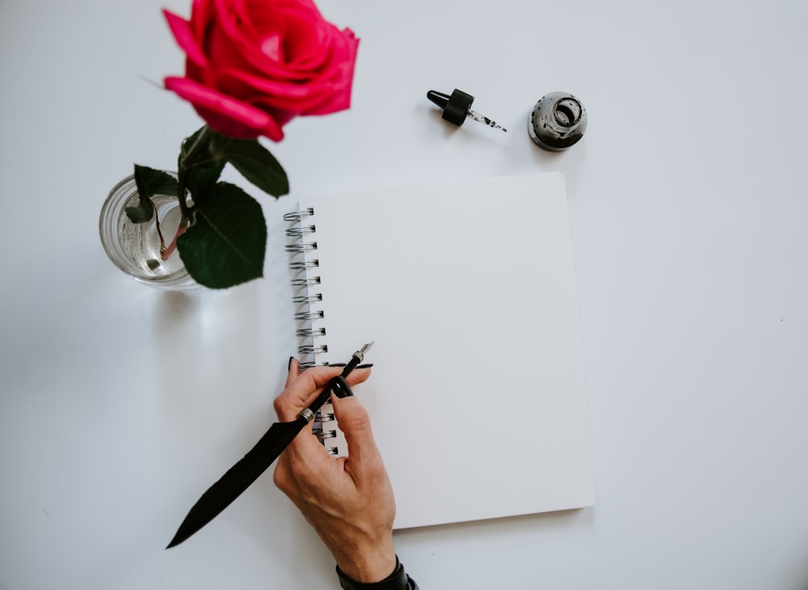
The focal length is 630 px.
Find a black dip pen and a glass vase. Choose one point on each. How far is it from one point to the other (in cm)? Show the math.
Black dip pen: pixel (259, 458), depth ≈ 35.8 cm
Glass vase: pixel (143, 238), depth ≈ 37.6 cm
Difference in the image plane ≈ 14.7 cm
Depth difference = 37.6 − 35.8 = 1.8 cm
Straight-line distance = √(difference in the image plane² + depth difference²) = √(14.7² + 1.8²) = 14.8 cm
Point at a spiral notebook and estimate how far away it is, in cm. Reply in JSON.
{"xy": [452, 340], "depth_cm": 41.3}
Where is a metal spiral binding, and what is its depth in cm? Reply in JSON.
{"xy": [308, 306], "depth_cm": 41.7}
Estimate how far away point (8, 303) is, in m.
0.411
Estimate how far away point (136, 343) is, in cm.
41.2
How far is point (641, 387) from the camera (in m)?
0.433
